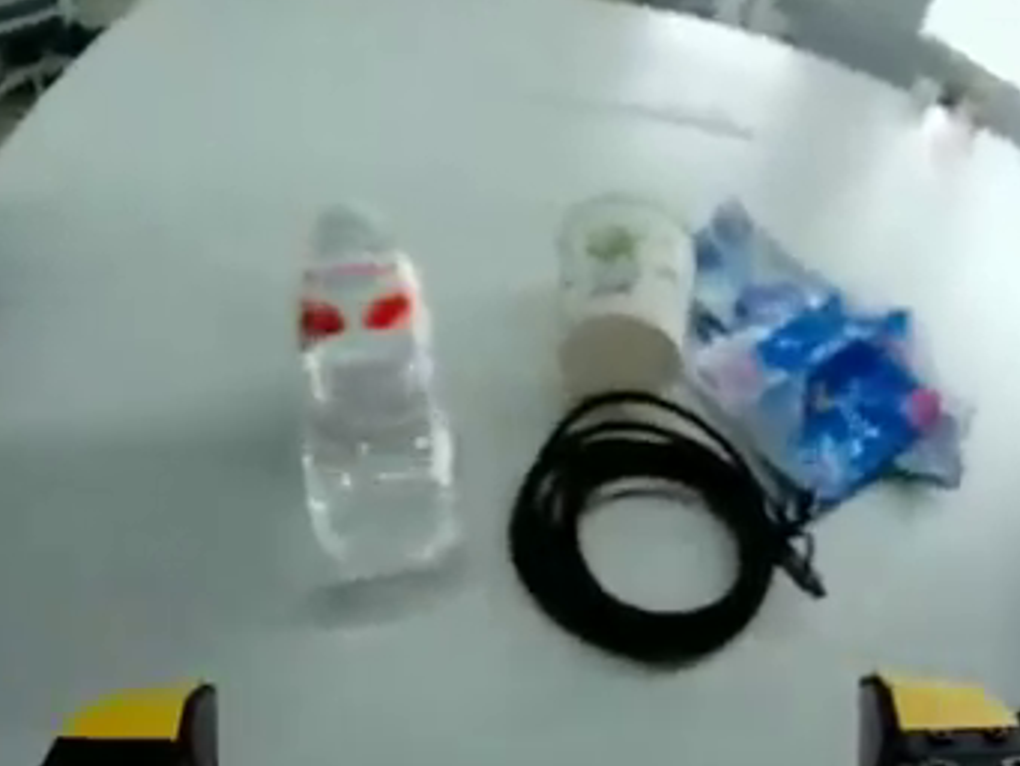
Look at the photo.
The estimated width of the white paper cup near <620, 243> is 5.7 centimeters.
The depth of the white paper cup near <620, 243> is 27.5 centimeters.
